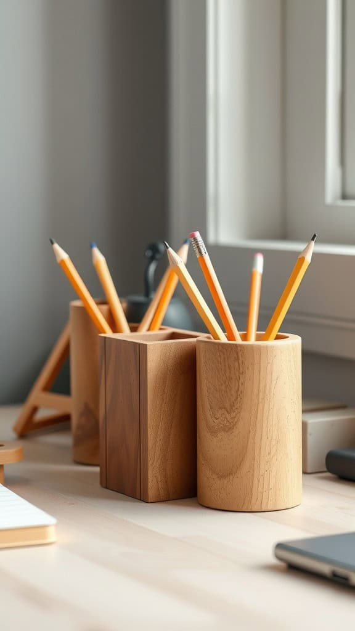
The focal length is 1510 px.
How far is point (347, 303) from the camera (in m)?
1.129
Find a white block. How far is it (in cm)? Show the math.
Location: (320, 405)
Edges: (302, 405), (346, 405)
Apparent size = 346 - 302 = 44 px
Real size ≈ 3.1 cm
Depth = focal length · real size / apparent size = 1510 · 3.1 / 44 = 106.4 cm
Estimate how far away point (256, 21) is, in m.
1.294
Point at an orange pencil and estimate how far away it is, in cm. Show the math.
Location: (214, 286)
Edges: (193, 232), (236, 341)
Apparent size = √((236 - 193)² + (341 - 232)²) = 117 px
Real size ≈ 7.4 cm
Depth = focal length · real size / apparent size = 1510 · 7.4 / 117 = 95.5 cm
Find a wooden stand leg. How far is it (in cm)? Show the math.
Location: (44, 393)
Edges: (23, 435), (69, 325)
Apparent size = √((69 - 23)² + (435 - 325)²) = 119 px
Real size ≈ 9.3 cm
Depth = focal length · real size / apparent size = 1510 · 9.3 / 119 = 118.0 cm
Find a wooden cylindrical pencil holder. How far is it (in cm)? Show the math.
Location: (249, 423)
Edges: (249, 510), (258, 334)
Apparent size = √((258 - 249)² + (510 - 334)²) = 176 px
Real size ≈ 10.8 cm
Depth = focal length · real size / apparent size = 1510 · 10.8 / 176 = 92.7 cm
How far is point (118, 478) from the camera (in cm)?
97.5
